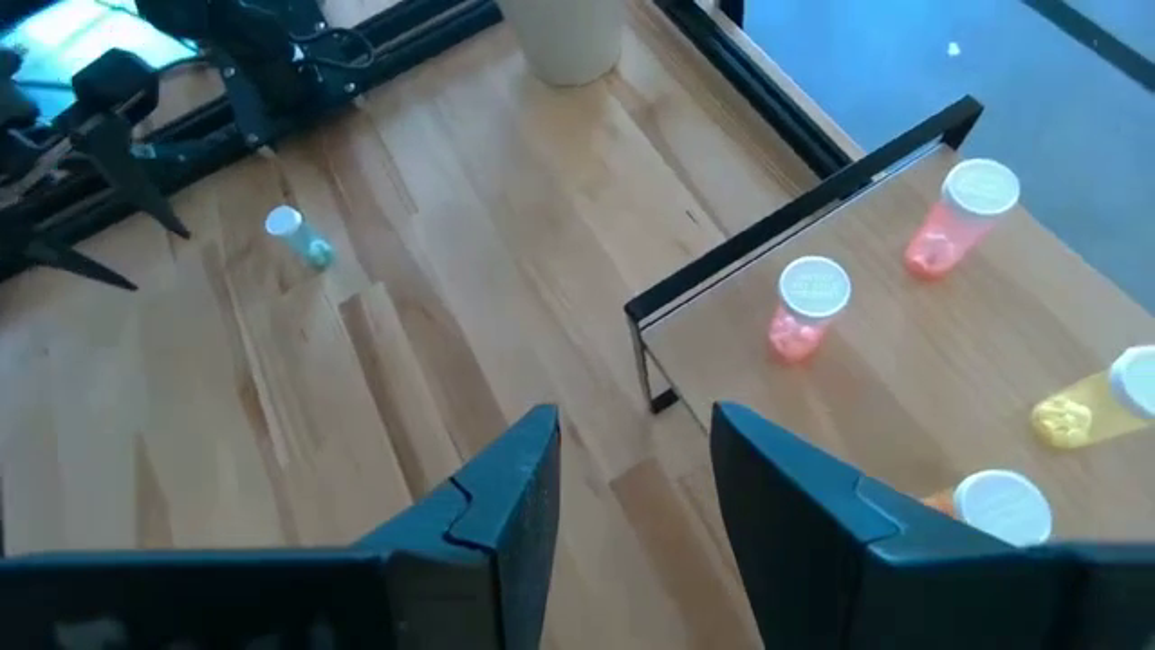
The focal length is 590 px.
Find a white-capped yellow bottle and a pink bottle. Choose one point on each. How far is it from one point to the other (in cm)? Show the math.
White-capped yellow bottle: at (1101, 408), depth ≈ 21.8 cm
Pink bottle: at (980, 186), depth ≈ 23.4 cm
Offset in the image plane ≈ 9.4 cm
Depth offset = 23.4 - 21.8 = 1.6 cm
Straight-line distance = √(offset in the image plane² + depth offset²) = √(9.4² + 1.6²) = 9.5 cm
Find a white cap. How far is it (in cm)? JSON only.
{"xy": [1000, 502], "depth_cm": 18.9}
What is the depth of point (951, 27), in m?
1.533
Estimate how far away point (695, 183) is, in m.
0.497
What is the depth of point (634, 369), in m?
0.444
